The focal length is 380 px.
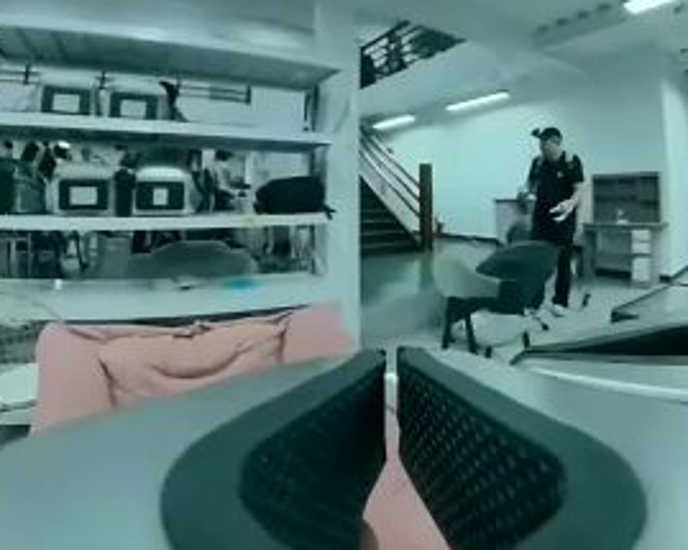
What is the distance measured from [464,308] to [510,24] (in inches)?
118.37

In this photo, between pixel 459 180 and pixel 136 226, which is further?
pixel 459 180

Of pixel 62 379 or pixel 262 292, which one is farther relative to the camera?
pixel 262 292

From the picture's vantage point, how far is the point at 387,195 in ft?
18.603

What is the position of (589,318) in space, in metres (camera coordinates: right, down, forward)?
(2.142, 0.493, 3.153)

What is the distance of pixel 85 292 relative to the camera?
1787 millimetres

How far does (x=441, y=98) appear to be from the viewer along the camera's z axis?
16.525 ft

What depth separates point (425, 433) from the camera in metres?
0.103

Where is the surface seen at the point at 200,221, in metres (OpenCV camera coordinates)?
(-0.652, -0.222, 1.739)

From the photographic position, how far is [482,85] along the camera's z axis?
15.514 ft

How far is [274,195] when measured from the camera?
1.949m

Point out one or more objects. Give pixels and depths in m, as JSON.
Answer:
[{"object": "pink seat", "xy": [177, 356], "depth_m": 0.804}]

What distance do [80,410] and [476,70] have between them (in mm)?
5189

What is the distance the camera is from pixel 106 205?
65.24 inches

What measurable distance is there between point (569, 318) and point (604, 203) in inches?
72.23

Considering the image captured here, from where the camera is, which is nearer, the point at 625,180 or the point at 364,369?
the point at 364,369

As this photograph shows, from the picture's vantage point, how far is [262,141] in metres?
1.909

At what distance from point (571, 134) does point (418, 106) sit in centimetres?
226.4
